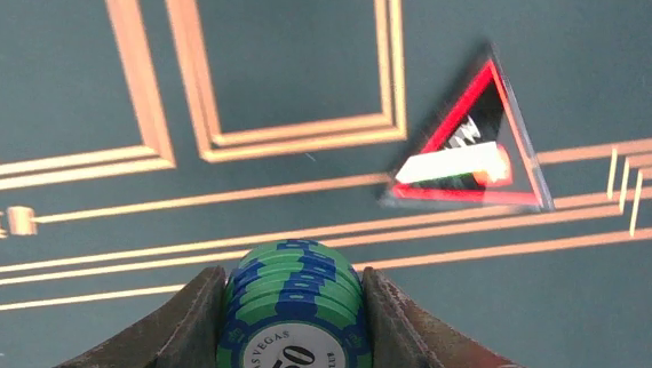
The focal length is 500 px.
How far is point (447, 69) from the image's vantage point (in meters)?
0.187

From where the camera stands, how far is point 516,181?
197mm

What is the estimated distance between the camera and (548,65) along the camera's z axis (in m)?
0.189

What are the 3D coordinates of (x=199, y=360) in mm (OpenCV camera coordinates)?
(-26, 36, 98)

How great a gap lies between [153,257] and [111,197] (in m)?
0.031

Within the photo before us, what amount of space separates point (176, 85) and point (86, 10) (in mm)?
39

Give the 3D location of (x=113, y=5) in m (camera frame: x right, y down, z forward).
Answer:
(-0.074, -0.062, 0.173)

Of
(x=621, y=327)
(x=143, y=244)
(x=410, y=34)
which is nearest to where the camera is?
(x=410, y=34)

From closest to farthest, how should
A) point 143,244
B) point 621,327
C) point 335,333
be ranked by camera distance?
point 335,333, point 143,244, point 621,327

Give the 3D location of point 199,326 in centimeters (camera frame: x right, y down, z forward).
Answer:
(-2.6, 2.9, 9.9)

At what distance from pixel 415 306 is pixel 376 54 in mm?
105

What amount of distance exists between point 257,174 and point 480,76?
9.1 cm

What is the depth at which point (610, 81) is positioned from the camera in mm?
192

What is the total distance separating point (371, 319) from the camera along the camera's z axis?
12.7 cm

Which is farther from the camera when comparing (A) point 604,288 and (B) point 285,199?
(A) point 604,288

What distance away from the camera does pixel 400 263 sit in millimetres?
214

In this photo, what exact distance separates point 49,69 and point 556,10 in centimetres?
18.3

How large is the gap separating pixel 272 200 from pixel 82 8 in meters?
0.097

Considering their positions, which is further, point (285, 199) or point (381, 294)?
point (285, 199)

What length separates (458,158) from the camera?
19.4cm

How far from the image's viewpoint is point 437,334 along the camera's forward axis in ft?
0.305

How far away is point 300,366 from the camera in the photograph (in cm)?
12.0

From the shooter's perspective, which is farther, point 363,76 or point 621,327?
point 621,327
